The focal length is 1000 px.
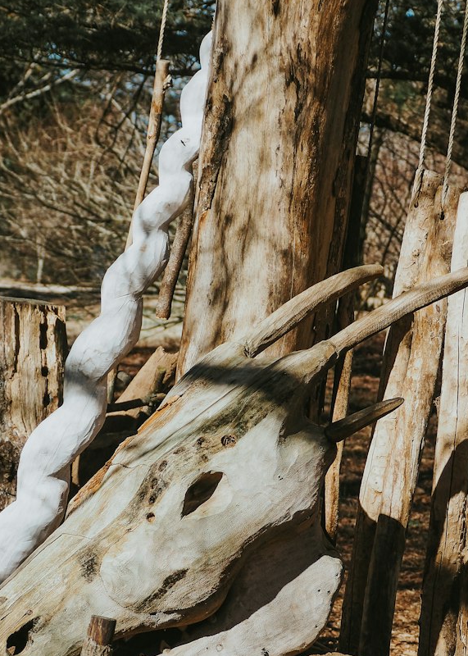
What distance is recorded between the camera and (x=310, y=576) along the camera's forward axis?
319 cm

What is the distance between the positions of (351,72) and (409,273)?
74cm

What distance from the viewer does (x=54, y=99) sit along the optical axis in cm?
1524

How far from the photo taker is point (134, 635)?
124 inches

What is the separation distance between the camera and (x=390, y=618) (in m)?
3.58

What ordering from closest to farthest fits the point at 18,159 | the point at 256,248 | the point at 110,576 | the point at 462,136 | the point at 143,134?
the point at 110,576
the point at 256,248
the point at 462,136
the point at 143,134
the point at 18,159

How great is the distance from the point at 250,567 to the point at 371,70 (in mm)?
4219

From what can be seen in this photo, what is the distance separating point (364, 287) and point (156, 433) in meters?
8.41

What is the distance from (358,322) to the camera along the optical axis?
3.32 meters

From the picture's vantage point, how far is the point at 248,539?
2971mm

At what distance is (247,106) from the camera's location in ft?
11.7

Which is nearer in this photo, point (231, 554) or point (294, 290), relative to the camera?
point (231, 554)

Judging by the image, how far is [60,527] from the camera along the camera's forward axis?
124 inches

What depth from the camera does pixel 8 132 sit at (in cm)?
1522

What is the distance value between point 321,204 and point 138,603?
5.13ft

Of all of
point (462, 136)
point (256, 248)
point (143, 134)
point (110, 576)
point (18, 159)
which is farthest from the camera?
point (18, 159)

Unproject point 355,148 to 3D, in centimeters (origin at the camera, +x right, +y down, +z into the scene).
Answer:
(45, -66, 379)

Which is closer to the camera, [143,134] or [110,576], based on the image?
[110,576]

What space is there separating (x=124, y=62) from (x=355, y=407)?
3408 millimetres

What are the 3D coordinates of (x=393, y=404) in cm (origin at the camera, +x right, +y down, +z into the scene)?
(51, 25, 319)

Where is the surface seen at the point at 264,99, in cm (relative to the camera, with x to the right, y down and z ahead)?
(10, -79, 354)

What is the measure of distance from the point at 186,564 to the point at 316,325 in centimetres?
111

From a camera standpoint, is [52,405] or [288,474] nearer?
[288,474]
